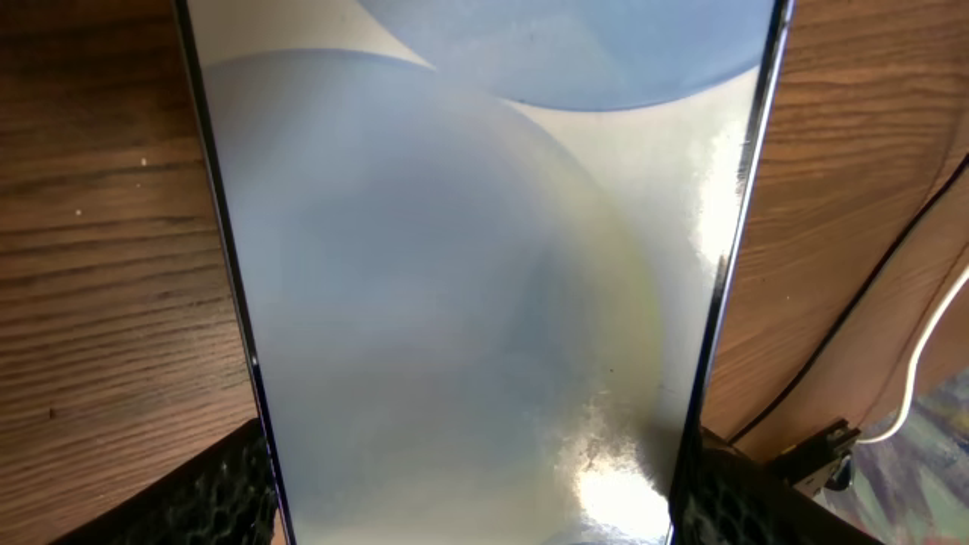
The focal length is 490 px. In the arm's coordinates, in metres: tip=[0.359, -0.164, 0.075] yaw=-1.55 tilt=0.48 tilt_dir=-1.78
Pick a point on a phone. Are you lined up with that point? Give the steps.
Phone: pixel (482, 153)
Going straight down, the gripper lands at: (480, 447)
Error right in the image ≈ 0.000 m
Error up in the image ≈ 0.058 m
Image right, in the arm's axes = (cos(yaw), sin(yaw)) = (cos(-1.55), sin(-1.55)) = (0.021, -1.000)
Image up, in the arm's axes = (-sin(yaw), cos(yaw)) = (1.000, 0.021)
Move = error right × image right + error up × image up = 0.000 × (0.021, -1.000) + 0.058 × (1.000, 0.021) = (0.058, 0.001) m
Goal = tip + move = (0.359, -0.164) + (0.058, 0.001) = (0.417, -0.163) m
Distance to move = √(0.058² + 0.001²) = 0.058 m
Lined up (within 0.02 m)? 0.058 ≥ 0.02, so no
